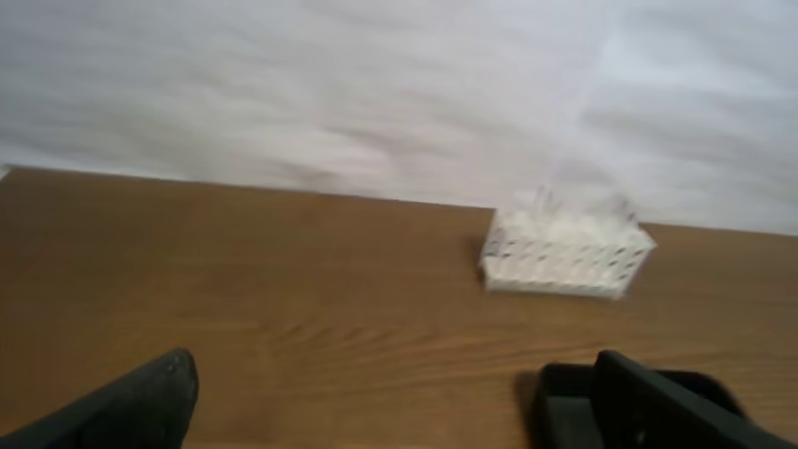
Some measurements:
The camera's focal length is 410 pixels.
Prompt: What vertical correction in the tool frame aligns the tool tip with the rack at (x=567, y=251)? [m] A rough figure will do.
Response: Down 0.16 m.

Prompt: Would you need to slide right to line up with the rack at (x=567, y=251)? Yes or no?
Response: Yes.

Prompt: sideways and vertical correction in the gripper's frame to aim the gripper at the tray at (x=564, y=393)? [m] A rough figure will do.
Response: Right 0.15 m, down 0.24 m.

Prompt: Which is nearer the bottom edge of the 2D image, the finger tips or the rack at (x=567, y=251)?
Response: The finger tips.

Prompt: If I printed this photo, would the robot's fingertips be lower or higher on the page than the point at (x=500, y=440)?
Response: Higher.

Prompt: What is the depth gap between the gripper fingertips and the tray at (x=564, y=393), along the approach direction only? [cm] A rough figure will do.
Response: 21 cm.

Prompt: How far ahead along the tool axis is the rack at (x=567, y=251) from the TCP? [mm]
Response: 343 mm.

